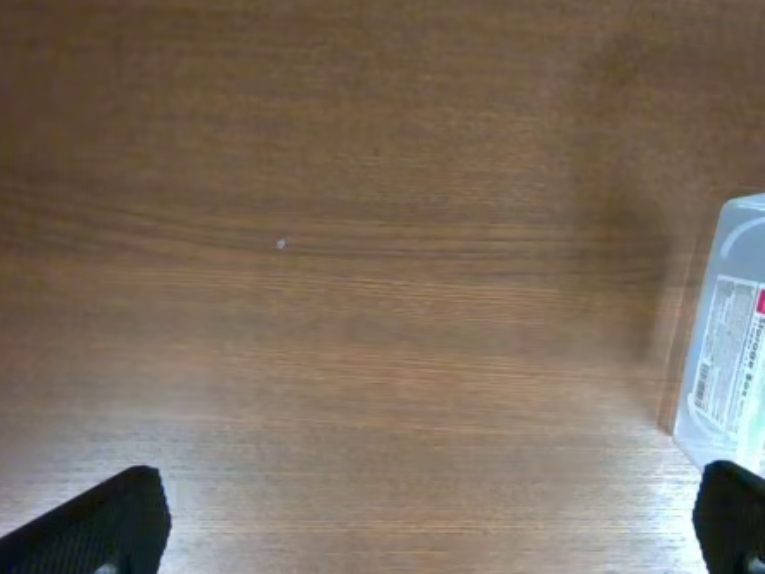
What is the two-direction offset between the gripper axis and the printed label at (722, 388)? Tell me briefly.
The gripper should go 15.5 cm right and 10.5 cm down.
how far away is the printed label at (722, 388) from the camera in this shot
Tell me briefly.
Roughly 30.1 cm from the viewpoint.
